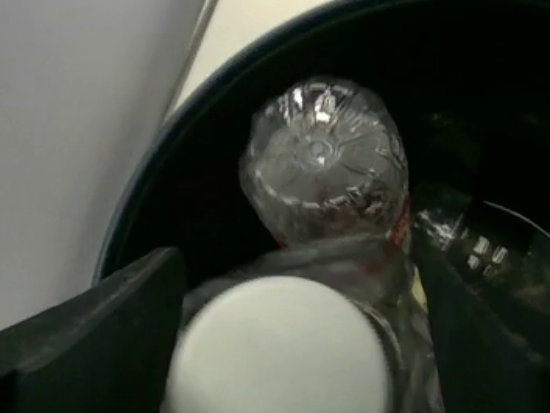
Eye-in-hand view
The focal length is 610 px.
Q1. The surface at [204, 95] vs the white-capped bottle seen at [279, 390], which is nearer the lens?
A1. The white-capped bottle seen at [279, 390]

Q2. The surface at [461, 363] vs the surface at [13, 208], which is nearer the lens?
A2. The surface at [461, 363]

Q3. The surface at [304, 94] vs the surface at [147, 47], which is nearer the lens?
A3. The surface at [304, 94]

